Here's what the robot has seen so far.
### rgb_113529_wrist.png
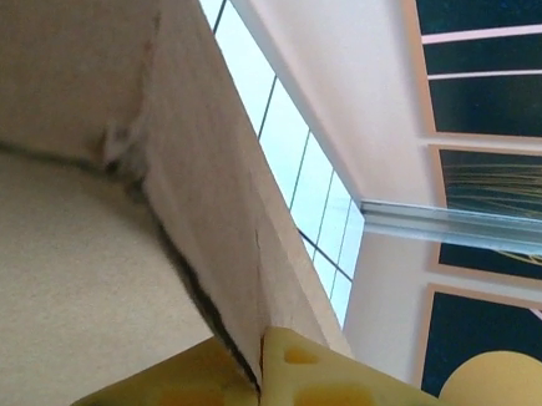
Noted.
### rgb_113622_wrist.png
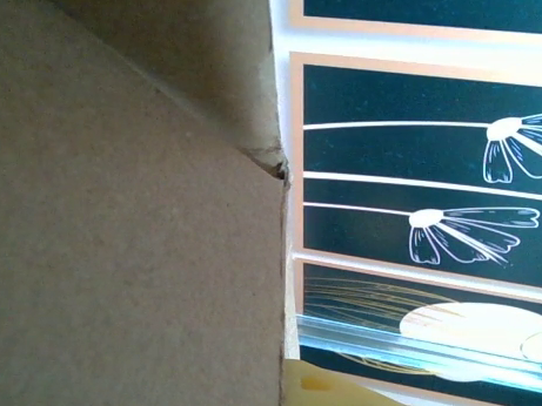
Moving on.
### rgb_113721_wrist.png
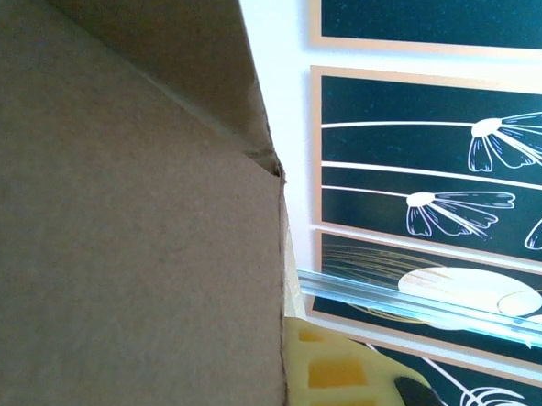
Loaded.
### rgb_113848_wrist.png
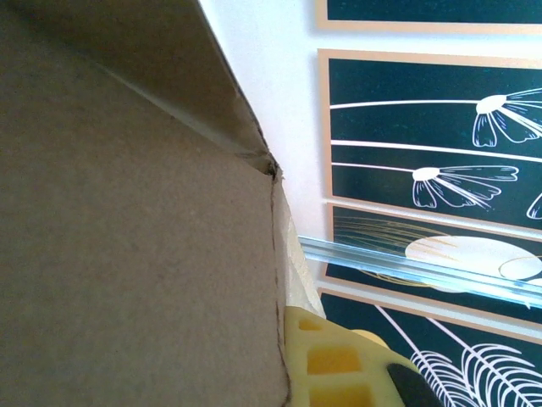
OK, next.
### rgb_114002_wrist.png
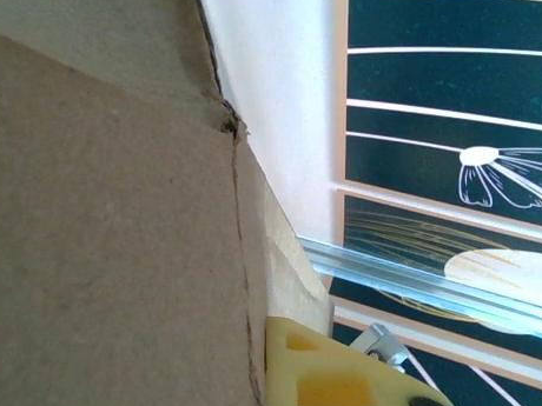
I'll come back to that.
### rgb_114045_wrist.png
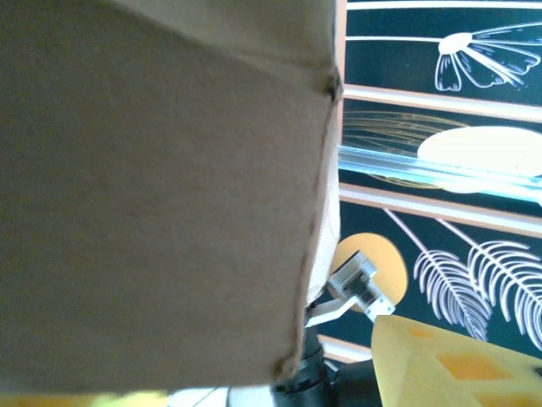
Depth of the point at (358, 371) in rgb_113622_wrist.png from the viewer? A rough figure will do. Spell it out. Eighty-one centimetres
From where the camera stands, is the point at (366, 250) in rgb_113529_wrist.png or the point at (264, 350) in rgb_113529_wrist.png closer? The point at (264, 350) in rgb_113529_wrist.png
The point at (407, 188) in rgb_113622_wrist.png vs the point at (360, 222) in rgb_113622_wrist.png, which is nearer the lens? The point at (407, 188) in rgb_113622_wrist.png
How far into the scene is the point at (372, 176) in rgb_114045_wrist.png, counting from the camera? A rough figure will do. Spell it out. Eighty-two centimetres
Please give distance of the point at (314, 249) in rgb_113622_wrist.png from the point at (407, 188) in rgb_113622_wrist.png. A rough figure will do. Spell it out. Nineteen centimetres
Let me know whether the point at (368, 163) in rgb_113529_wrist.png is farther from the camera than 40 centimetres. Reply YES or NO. YES
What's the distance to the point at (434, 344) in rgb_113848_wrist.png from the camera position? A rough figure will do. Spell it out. Seventy-four centimetres
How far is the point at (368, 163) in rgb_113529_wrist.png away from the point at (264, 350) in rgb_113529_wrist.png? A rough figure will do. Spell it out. Sixty centimetres
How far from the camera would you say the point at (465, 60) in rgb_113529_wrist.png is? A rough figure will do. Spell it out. Forty-one centimetres
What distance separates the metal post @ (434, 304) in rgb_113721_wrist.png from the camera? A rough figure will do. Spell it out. Seventy-eight centimetres
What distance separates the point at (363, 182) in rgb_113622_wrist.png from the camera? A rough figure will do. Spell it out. Forty-eight centimetres
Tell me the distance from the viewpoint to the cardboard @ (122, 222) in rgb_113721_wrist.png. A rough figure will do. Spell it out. Six centimetres
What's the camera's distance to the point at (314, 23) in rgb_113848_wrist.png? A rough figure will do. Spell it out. Thirty-one centimetres
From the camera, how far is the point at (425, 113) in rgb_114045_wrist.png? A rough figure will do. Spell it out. Fifty-nine centimetres
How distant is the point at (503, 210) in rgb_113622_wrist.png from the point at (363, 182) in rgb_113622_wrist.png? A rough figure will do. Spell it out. Fourteen centimetres
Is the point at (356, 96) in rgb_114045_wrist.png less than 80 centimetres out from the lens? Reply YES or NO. YES
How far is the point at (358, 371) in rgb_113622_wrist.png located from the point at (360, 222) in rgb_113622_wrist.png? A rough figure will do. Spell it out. Thirty-nine centimetres
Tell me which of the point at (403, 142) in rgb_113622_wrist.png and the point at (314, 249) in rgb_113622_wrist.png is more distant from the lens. The point at (314, 249) in rgb_113622_wrist.png
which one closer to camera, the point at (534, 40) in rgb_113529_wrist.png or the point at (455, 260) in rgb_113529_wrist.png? The point at (534, 40) in rgb_113529_wrist.png
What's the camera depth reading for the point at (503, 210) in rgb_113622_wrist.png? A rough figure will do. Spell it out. Forty-seven centimetres
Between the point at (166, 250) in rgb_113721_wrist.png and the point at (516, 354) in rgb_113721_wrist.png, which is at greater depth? The point at (516, 354) in rgb_113721_wrist.png
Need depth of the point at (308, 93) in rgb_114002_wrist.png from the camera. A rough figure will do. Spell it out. Forty-seven centimetres
